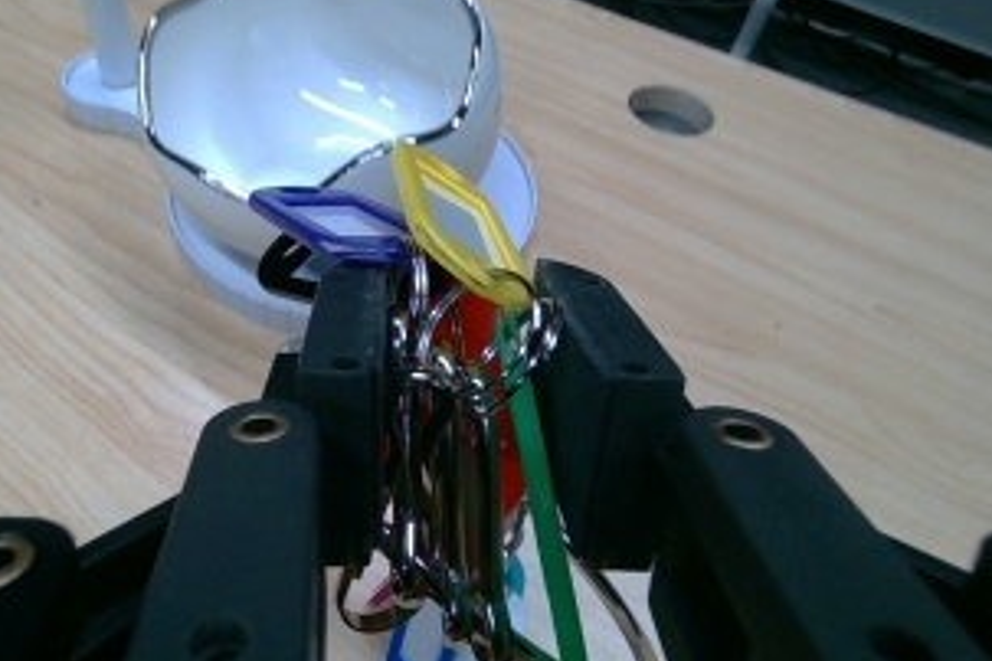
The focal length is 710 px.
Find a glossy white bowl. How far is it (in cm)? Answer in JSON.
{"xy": [322, 57], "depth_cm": 24.5}
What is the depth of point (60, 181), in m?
0.335
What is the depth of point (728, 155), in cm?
38.5
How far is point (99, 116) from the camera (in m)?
0.355
